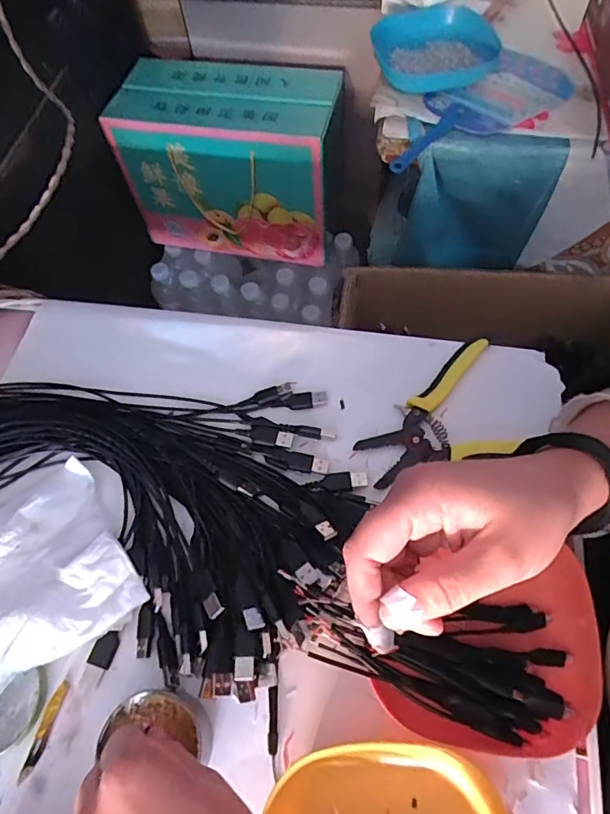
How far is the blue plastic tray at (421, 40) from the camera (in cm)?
58.4
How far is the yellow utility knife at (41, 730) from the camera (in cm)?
32.9
